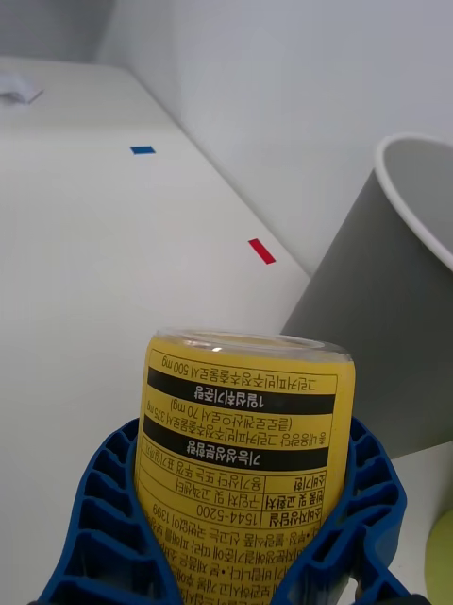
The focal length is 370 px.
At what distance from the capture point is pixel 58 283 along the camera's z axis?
0.375m

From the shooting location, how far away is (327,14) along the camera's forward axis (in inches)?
15.80

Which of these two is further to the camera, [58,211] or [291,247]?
[291,247]

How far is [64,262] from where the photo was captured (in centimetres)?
39.4

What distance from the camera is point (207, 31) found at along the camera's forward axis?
1.827 feet

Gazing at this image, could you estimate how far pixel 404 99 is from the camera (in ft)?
1.201

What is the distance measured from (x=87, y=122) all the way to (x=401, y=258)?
56.2cm

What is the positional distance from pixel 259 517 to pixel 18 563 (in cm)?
23.2

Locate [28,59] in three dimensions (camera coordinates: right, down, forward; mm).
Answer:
(-351, -436, 655)

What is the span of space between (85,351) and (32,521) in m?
0.137

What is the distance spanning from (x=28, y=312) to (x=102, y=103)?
0.458m

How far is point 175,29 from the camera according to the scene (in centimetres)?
61.4

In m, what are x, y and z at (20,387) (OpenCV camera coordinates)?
(-0.167, 0.069, 0.300)

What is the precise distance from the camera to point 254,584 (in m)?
0.086

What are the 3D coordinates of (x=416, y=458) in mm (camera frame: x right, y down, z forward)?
(195, 159, 374)

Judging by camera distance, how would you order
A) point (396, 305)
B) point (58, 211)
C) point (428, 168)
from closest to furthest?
point (396, 305)
point (428, 168)
point (58, 211)

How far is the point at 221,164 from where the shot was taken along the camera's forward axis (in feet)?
1.997

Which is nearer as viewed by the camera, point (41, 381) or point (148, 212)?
point (41, 381)

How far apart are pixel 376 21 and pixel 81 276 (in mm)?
394

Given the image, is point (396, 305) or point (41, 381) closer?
point (396, 305)

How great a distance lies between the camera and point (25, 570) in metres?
0.232

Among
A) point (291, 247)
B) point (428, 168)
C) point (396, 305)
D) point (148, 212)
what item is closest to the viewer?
point (396, 305)

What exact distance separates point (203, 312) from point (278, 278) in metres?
0.127
